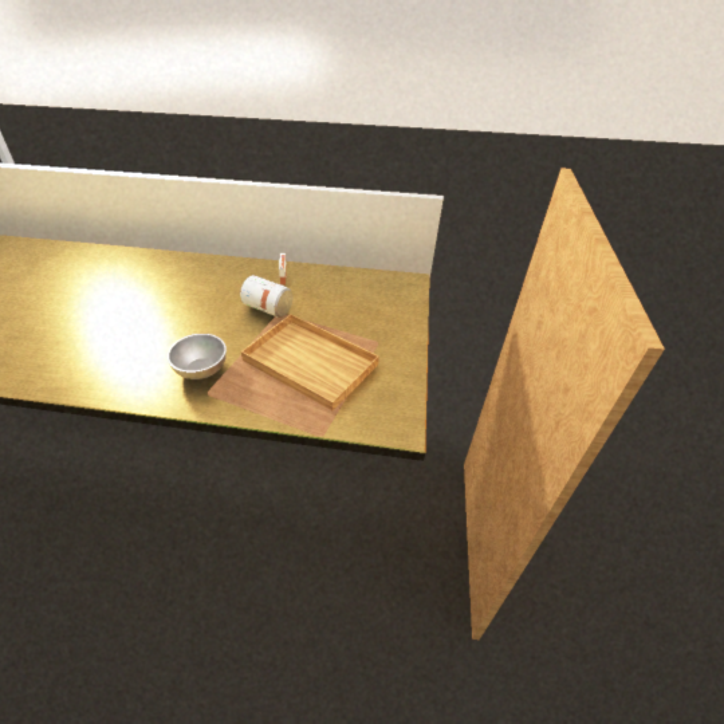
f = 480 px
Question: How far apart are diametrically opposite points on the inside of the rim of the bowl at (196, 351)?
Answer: Roughly 11 centimetres

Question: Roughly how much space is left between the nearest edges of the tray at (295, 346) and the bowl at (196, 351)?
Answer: Roughly 3 centimetres

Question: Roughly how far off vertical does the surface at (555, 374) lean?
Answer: Roughly 0°

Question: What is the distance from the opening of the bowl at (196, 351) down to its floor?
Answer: Roughly 4 centimetres

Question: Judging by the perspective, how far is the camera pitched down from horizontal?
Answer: Roughly 43°

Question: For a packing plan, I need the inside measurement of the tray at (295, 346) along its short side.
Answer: Roughly 16 centimetres

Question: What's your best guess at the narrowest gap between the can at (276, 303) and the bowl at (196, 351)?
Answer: Roughly 15 centimetres

